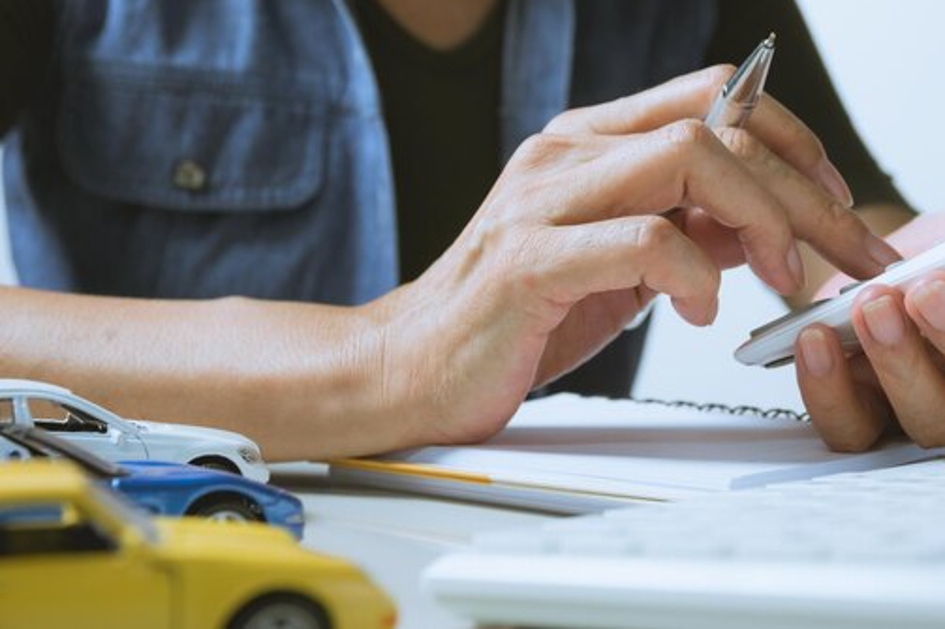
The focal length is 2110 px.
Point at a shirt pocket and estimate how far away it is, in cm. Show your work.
Pixel: (192, 139)
Edge pixels: (59, 124), (325, 156)
Apparent size = √((325 - 59)² + (156 - 124)²) = 268 px
Actual size ≈ 11.8 cm
Distance from the camera = focal length · actual size / apparent size = 2110 · 11.8 / 268 = 92.9 cm
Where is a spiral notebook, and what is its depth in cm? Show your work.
Pixel: (619, 455)
Edge pixels: (331, 472), (940, 449)
Apparent size = √((940 - 331)² + (472 - 449)²) = 609 px
Actual size ≈ 17.1 cm
Distance from the camera = focal length · actual size / apparent size = 2110 · 17.1 / 609 = 59.2 cm
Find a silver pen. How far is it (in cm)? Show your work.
Pixel: (743, 89)
Edge pixels: (718, 126), (774, 34)
Apparent size = √((774 - 718)² + (126 - 34)²) = 108 px
Actual size ≈ 3.3 cm
Distance from the camera = focal length · actual size / apparent size = 2110 · 3.3 / 108 = 64.5 cm
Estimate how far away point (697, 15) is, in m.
1.099
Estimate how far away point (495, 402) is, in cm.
62.0
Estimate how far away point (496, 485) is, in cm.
55.9
